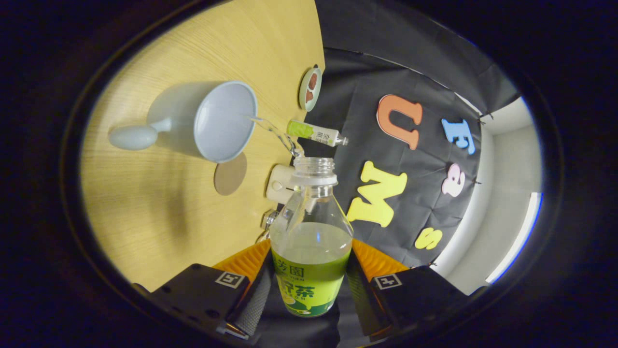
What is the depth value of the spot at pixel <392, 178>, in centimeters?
76.4 cm
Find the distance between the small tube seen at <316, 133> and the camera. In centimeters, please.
50.6 cm
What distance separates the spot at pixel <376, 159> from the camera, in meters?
0.747 m
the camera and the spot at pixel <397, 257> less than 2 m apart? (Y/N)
Y
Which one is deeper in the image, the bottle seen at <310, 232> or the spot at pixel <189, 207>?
The spot at pixel <189, 207>
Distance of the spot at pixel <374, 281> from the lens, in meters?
0.063 m
